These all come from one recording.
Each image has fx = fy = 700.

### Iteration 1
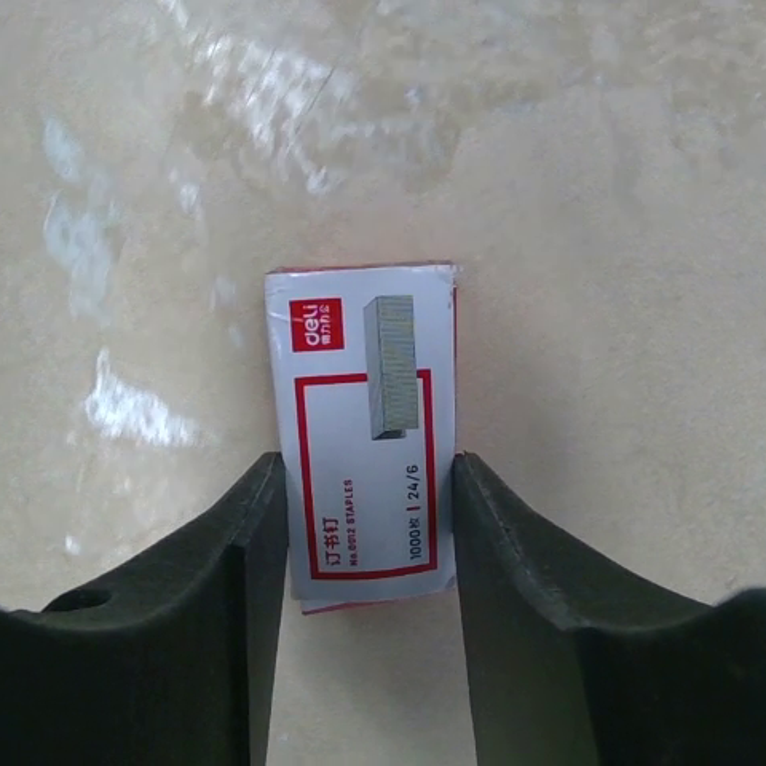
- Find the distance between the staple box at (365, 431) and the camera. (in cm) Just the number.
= 13.7

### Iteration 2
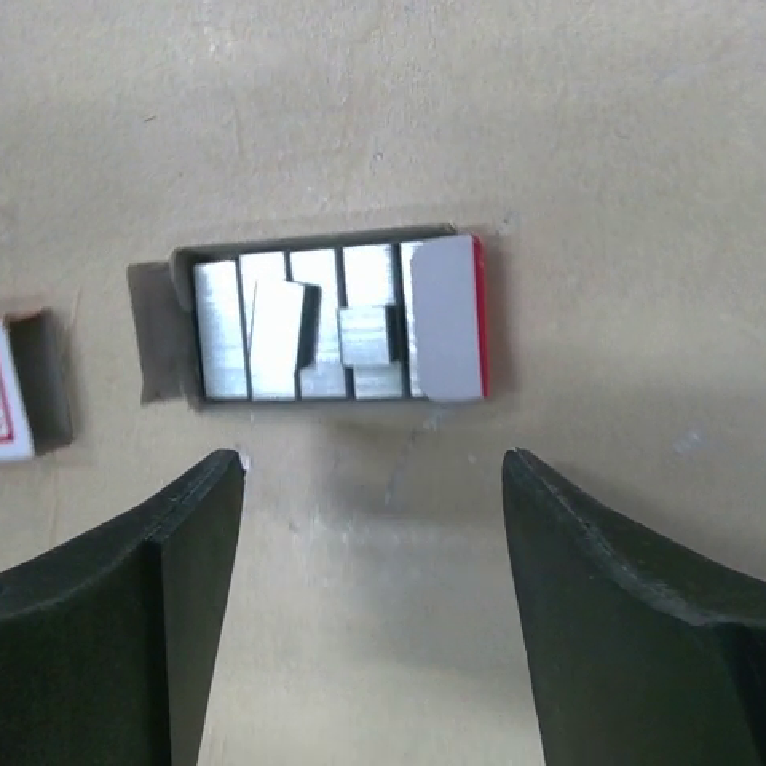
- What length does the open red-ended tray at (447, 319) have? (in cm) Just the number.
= 8.0
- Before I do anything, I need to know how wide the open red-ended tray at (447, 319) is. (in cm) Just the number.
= 3.8

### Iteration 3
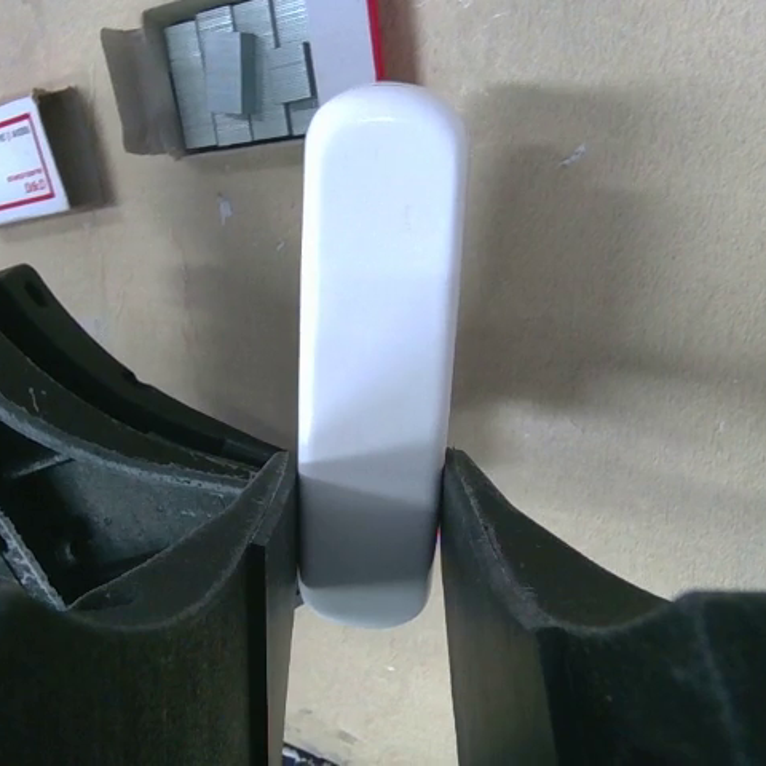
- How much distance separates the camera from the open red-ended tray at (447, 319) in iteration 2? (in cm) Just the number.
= 14.7
